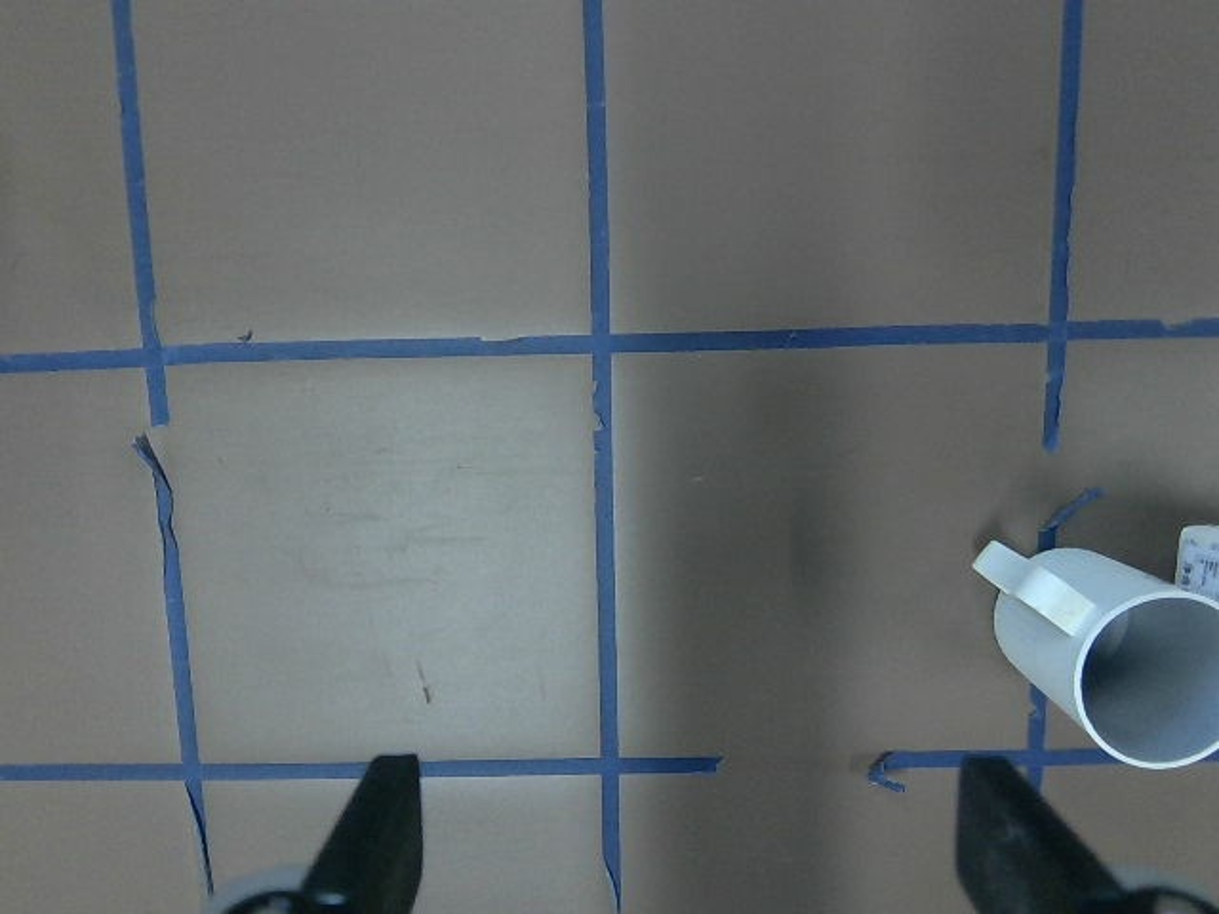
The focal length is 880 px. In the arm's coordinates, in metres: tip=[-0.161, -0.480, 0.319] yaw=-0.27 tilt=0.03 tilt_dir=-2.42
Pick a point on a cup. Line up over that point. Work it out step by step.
Cup: at (1119, 646)
Going straight down, the gripper lands at: (648, 487)
Error right in the image ~ 0.256 m
Error up in the image ~ -0.088 m
Image right, in the arm's axes = (cos(yaw), sin(yaw)) = (cos(-0.27), sin(-0.27)) = (0.964, -0.267)
Image up, in the arm's axes = (-sin(yaw), cos(yaw)) = (0.267, 0.964)
Move = error right * image right + error up * image up = 0.256 * (0.964, -0.267) + (-0.088) * (0.267, 0.964) = (0.223, -0.153) m
New position = tip + move = (-0.161, -0.480) + (0.223, -0.153) = (0.062, -0.633) m
Length of the move = sqrt(0.223**2 + (-0.153)**2) = 0.270 m
Lined up already (within 0.02 m)? 0.270 >= 0.02, so no
